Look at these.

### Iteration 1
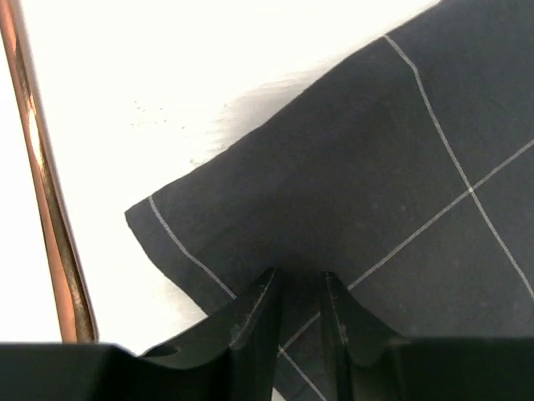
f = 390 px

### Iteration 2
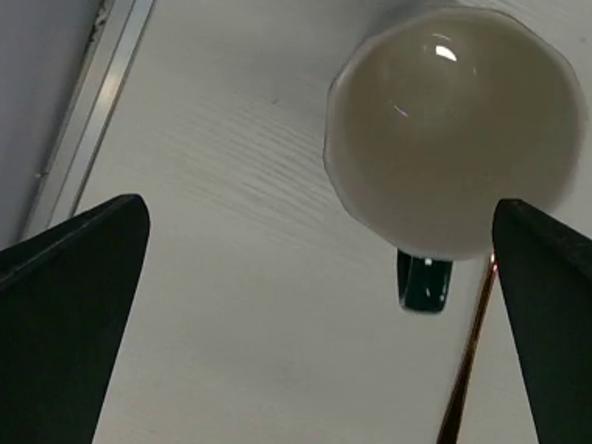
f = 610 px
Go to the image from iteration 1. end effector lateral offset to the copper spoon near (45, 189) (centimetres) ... 8 to the left
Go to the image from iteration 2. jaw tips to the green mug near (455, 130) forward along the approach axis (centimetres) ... 5
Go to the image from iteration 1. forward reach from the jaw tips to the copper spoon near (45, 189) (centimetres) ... 1
